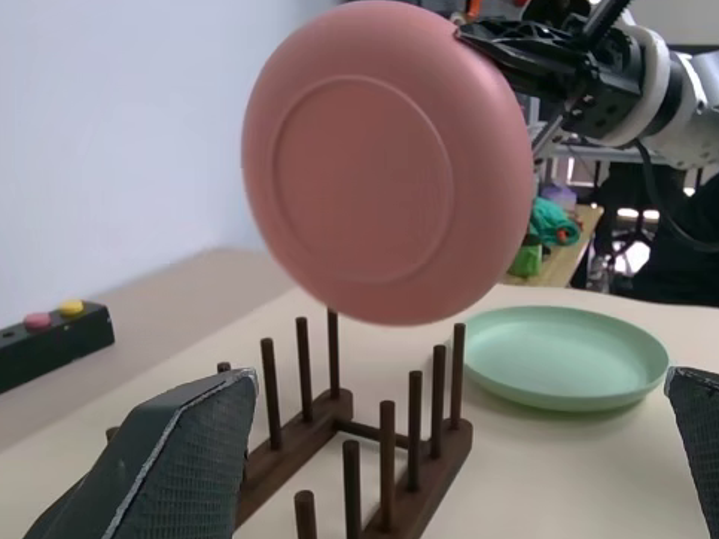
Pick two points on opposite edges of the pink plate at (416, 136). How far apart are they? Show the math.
Real size: about 14.2 cm
Edge pixels: (284, 265), (490, 65)
Size in the image = sqrt((490 - 284)^2 + (265 - 65)^2) = 287 px
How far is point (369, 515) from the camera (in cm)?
31.1
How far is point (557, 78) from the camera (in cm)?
28.6
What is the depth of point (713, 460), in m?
0.087
